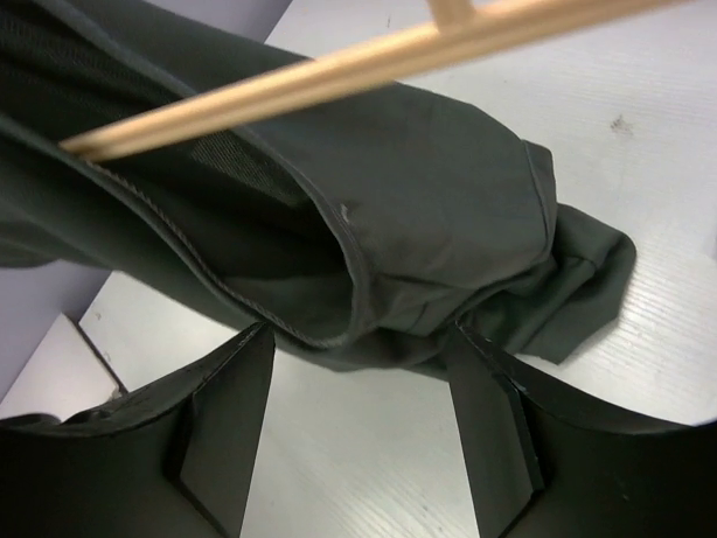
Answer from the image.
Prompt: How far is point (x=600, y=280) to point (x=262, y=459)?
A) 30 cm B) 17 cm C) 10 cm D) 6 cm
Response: A

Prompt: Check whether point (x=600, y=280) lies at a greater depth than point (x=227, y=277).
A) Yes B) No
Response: A

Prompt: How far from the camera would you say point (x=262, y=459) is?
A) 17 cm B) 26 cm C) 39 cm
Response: C

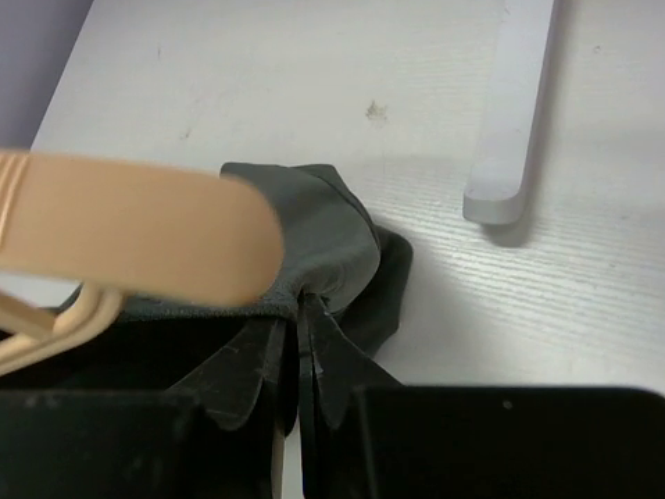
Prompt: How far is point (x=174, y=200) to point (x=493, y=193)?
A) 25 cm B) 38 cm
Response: A

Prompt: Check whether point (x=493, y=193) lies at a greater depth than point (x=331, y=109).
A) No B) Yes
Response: A

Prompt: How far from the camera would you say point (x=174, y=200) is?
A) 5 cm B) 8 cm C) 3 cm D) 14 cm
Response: B

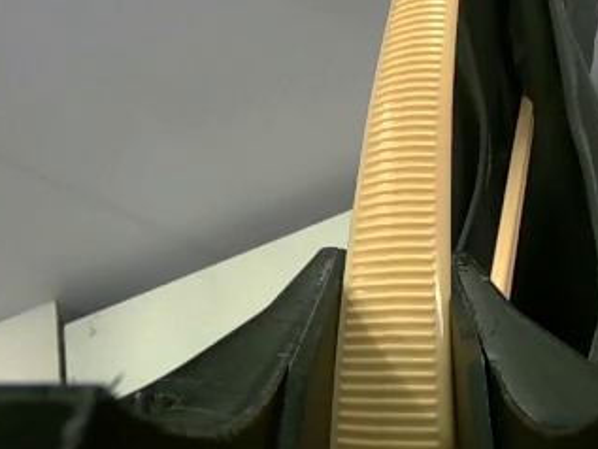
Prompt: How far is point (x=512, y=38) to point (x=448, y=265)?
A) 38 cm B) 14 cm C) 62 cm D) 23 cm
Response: B

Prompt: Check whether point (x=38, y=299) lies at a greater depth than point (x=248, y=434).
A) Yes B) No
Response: A

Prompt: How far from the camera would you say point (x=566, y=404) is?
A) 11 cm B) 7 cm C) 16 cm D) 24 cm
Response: B

